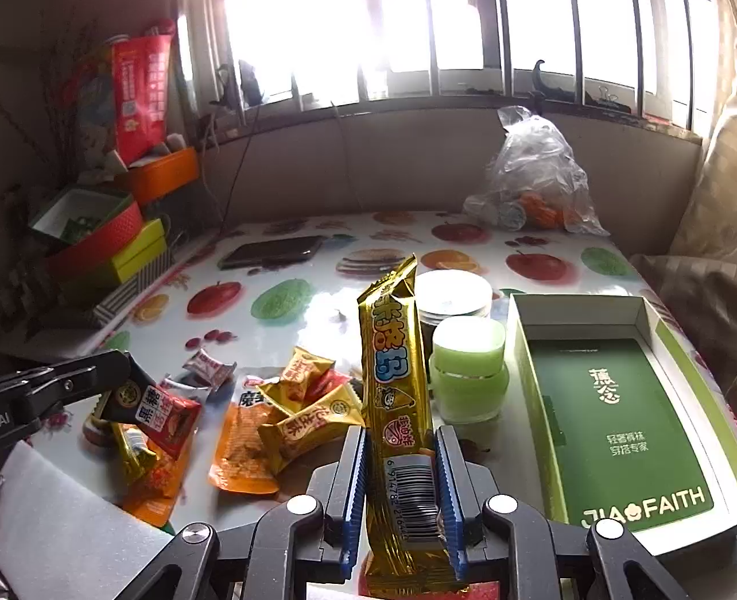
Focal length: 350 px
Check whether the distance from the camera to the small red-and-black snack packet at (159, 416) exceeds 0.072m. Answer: Yes
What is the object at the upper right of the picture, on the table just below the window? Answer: It is a clear plastic bag with some orange items inside.
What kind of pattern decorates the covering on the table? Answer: A colourful fruit pattern
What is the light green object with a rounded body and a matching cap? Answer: It is a cosmetic-style jar with a lid.
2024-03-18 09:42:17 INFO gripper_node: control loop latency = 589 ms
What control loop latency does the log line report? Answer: 589 ms
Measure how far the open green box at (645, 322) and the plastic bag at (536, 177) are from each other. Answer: Estimated: 0.291m.
